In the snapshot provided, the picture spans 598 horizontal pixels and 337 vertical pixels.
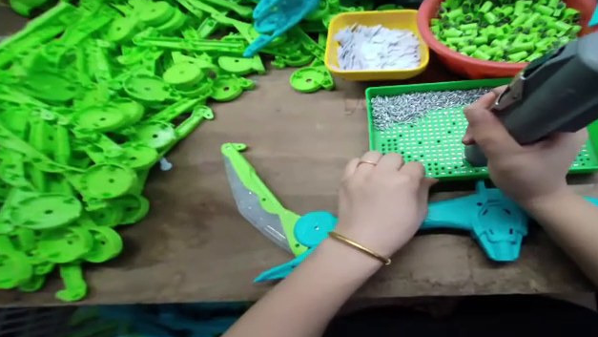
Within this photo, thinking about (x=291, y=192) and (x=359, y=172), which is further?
(x=291, y=192)

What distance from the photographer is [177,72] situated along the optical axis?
0.427 meters

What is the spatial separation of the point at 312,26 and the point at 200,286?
1.414ft

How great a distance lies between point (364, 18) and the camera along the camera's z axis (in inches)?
14.65

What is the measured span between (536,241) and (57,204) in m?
0.476

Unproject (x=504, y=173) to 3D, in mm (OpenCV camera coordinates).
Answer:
(136, 5, 179)

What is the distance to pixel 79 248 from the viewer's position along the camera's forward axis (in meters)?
0.378

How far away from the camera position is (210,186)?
40.2 cm

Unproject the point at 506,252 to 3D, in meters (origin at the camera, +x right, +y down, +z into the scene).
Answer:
(0.182, 0.101, 0.238)

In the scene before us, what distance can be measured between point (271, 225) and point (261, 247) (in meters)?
0.042

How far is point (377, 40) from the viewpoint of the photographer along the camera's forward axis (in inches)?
14.48

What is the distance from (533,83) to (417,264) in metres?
0.245

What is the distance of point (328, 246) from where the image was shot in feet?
0.806

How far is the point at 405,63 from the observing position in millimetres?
346

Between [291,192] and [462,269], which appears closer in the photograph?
[462,269]

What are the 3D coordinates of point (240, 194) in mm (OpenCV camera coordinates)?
(-56, 36, 359)

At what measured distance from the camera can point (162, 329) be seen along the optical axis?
2.730ft

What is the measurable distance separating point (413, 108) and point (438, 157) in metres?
0.081

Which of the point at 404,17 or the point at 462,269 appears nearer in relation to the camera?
the point at 462,269

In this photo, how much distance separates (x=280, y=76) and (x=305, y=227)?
262mm

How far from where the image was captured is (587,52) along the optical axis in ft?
0.312
